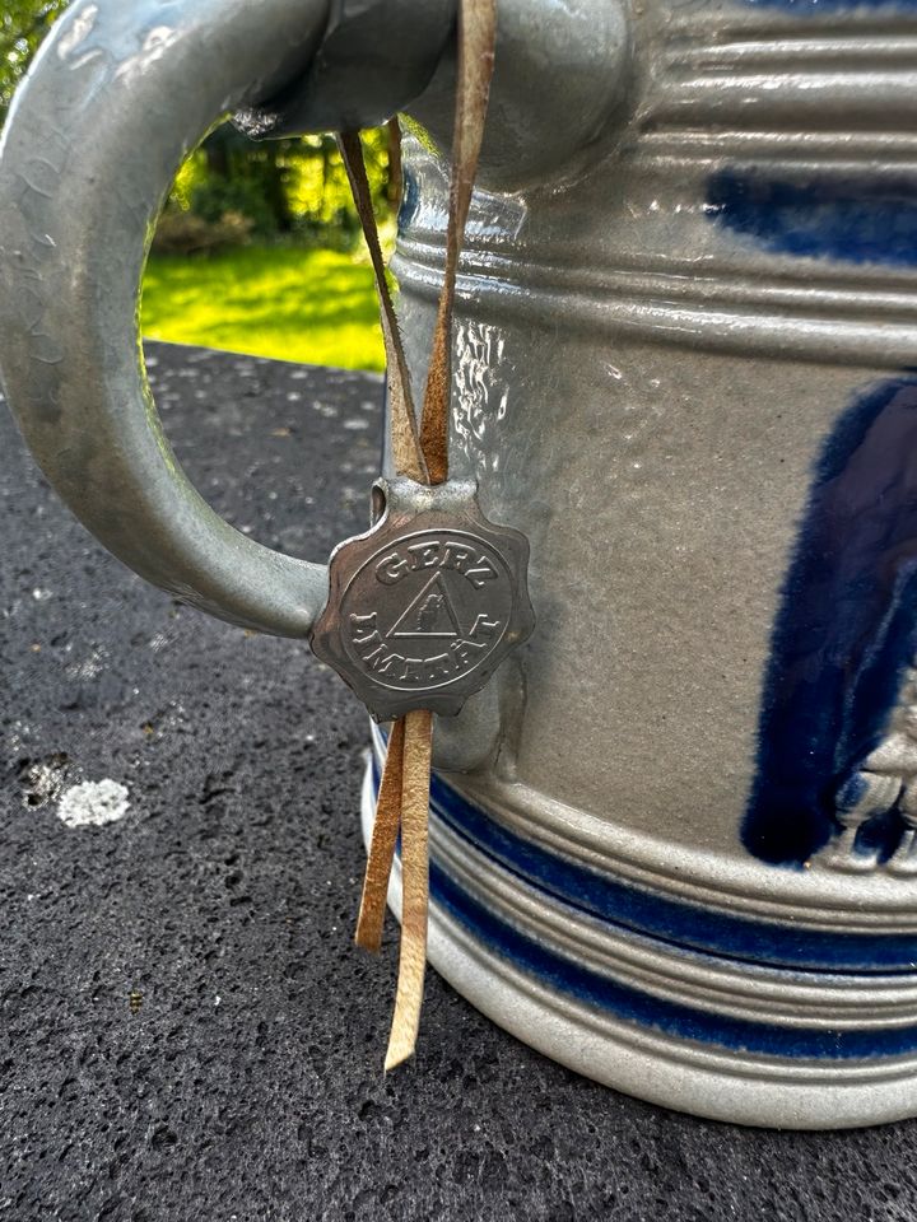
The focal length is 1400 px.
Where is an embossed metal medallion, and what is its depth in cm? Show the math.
Location: (423, 600)
Opposite edges: (375, 717), (474, 488)
Size in pixels = sqrt((474 - 375)^2 + (717 - 488)^2) = 249 px
Actual size: about 3.2 cm
Depth = focal length * actual size / size in pixels = 1400 * 3.2 / 249 = 18.0 cm
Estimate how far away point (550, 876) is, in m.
0.205
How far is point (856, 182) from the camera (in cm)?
15.7
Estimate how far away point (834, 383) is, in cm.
16.3
